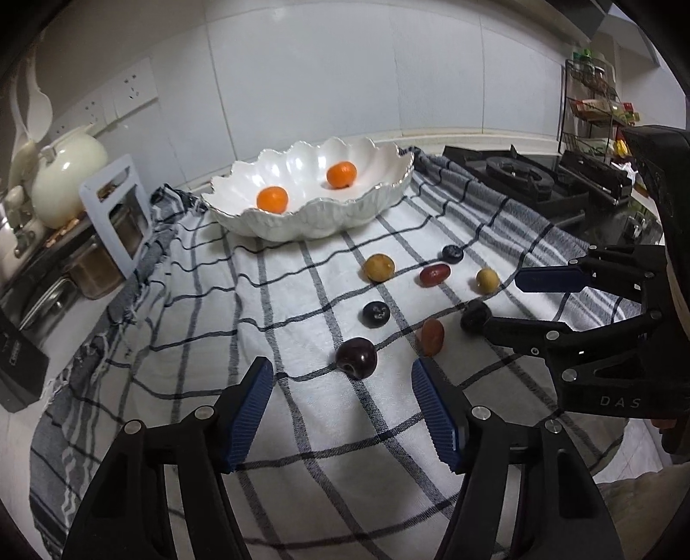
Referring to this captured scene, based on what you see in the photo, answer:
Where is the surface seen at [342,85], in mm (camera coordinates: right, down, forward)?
(1, -382, 381)

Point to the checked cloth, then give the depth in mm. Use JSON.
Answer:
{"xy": [207, 310], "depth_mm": 243}

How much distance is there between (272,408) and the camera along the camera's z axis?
167 millimetres

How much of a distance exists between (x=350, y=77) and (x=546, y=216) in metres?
0.407

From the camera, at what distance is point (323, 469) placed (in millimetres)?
133

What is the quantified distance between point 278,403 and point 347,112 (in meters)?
0.495

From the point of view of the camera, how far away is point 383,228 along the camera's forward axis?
308 mm

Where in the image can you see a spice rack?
(594, 107)

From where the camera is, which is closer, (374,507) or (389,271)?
(374,507)

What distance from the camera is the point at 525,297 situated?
0.681 ft

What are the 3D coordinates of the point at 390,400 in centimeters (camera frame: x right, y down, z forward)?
(3.3, 7.2, 16.4)

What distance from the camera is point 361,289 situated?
0.785 feet

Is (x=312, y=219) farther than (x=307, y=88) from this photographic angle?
No

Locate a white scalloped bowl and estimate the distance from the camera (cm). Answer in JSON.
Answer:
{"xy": [301, 230], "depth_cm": 25.8}

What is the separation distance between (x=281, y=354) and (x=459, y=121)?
63.4 cm

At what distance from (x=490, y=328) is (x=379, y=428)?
0.092 metres

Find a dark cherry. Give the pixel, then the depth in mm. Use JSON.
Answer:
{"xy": [356, 357], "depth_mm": 169}

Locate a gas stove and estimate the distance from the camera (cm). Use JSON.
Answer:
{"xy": [517, 176], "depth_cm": 29.6}

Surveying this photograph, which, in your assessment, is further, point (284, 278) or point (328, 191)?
point (328, 191)

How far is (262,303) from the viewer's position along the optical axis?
241 mm

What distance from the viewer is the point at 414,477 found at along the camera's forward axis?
0.407ft

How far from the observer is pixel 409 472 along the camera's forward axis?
0.416 feet
